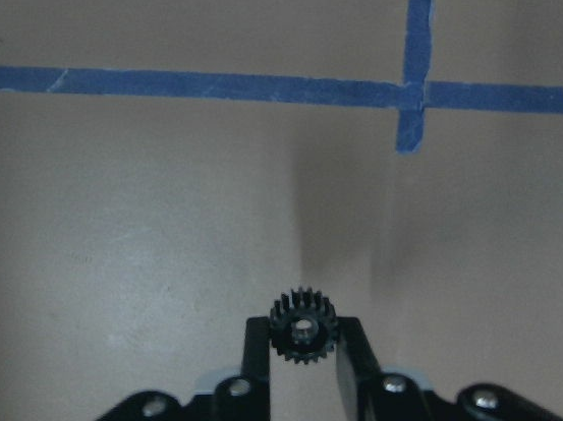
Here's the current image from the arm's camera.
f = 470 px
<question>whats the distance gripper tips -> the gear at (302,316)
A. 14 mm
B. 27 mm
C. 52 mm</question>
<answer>A</answer>
